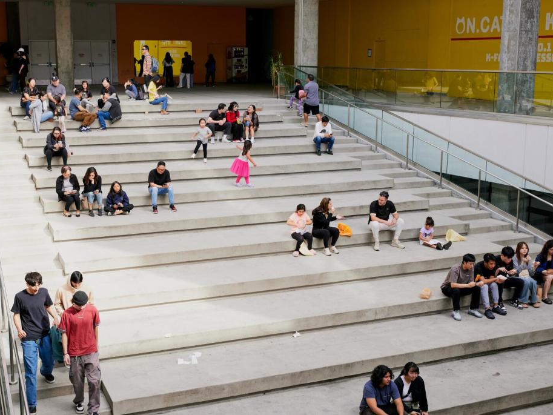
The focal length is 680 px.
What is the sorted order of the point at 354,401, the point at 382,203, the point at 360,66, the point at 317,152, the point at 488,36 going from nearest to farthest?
the point at 354,401 → the point at 382,203 → the point at 317,152 → the point at 488,36 → the point at 360,66

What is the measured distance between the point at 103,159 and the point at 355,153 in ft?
20.8

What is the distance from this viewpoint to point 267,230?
41.4 feet

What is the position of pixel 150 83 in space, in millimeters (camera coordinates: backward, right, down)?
(-18225, -3384, -3335)

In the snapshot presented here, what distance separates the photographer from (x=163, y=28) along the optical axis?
3092cm

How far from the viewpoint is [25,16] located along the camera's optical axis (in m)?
28.2

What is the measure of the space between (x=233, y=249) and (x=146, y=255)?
148 centimetres

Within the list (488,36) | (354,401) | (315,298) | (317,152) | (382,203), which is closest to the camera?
(354,401)

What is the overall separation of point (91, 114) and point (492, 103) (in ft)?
31.0

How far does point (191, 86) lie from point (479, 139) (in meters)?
14.2

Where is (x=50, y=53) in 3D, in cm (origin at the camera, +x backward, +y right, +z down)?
(-2887, -961, -655)

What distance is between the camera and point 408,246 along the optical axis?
1274 centimetres

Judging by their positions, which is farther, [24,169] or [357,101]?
[357,101]

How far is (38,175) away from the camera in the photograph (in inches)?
533

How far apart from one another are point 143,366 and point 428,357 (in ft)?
12.8

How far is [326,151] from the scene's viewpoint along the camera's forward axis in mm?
16894

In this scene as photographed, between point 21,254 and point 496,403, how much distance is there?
24.9 ft

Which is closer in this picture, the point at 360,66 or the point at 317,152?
the point at 317,152

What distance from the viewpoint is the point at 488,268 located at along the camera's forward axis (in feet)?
35.8

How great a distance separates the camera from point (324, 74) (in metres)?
20.4

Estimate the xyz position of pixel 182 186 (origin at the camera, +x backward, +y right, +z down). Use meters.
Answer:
(-14.07, -1.95, -0.44)

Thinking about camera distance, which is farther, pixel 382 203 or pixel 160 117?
pixel 160 117

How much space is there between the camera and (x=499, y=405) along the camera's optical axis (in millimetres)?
8640
